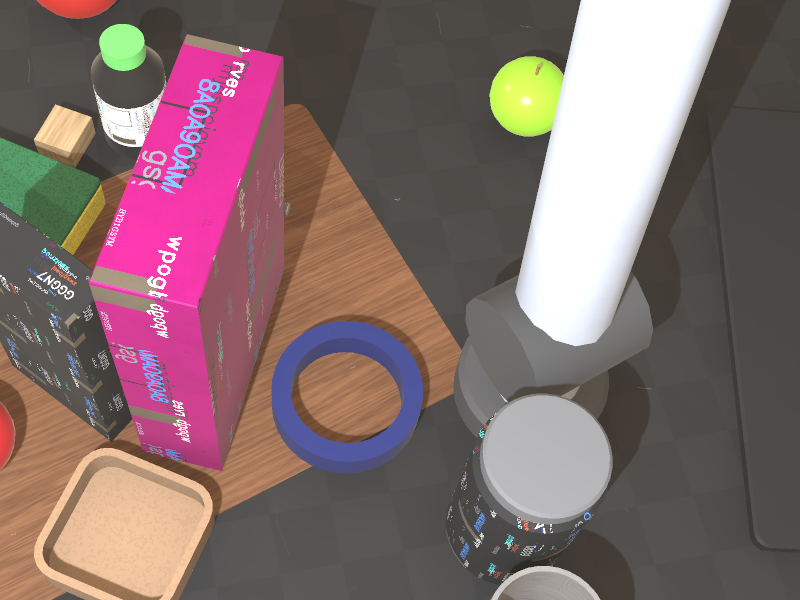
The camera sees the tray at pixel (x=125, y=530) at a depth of 75.0 cm.
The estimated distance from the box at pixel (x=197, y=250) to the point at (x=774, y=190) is 51.2 cm.
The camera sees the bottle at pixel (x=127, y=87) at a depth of 81.1 cm.
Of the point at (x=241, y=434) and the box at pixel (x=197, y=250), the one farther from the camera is the point at (x=241, y=434).
